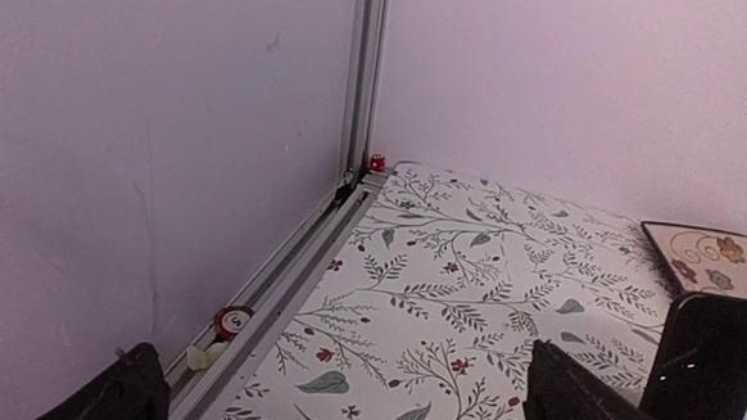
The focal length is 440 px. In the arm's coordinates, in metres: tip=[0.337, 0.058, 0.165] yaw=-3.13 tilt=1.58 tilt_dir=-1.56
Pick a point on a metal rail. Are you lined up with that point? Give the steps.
Metal rail: pixel (275, 274)
Spot straight below the gripper: below the image
Offset right in the image ≈ -0.049 m
Offset up in the image ≈ 0.258 m
Image right, in the arm's axes = (cos(yaw), sin(yaw)) = (cos(-3.13), sin(-3.13)) = (-1.000, -0.012)
Image up, in the arm's axes = (-sin(yaw), cos(yaw)) = (0.012, -1.000)
Move = offset right × image right + offset up × image up = -0.049 × (-1.000, -0.012) + 0.258 × (0.012, -1.000) = (0.052, -0.257) m
Goal = tip + move = (0.337, 0.058) + (0.052, -0.257) = (0.389, -0.199) m
Length of the move = √(0.052² + (-0.257)²) = 0.262 m
Lined up (within 0.02 m)? 0.262 ≥ 0.02, so no
